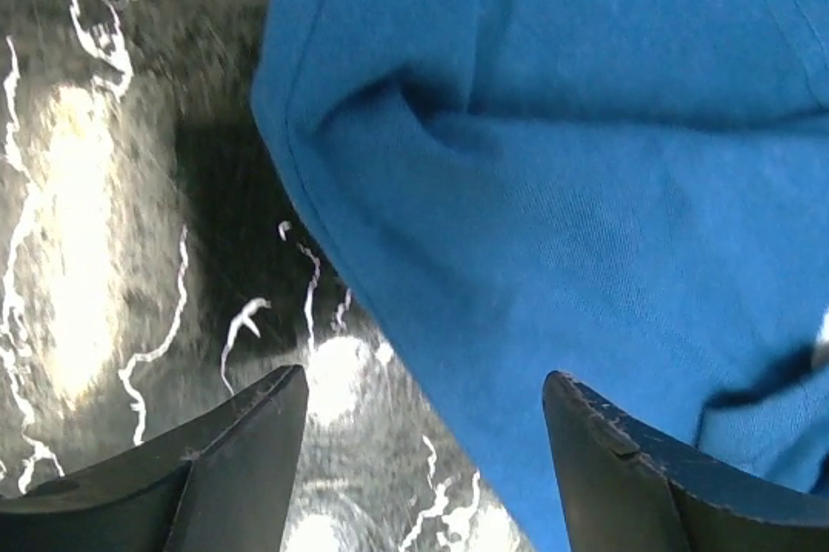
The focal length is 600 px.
<question>What is the forward (approach-axis) distance from the jaw tips to the blue cloth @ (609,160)?
A. 2.1 inches
B. 1.1 inches</question>
<answer>A</answer>
<question>pointing line of jaws within 1.2 inches of the blue cloth
A. Yes
B. No</question>
<answer>B</answer>
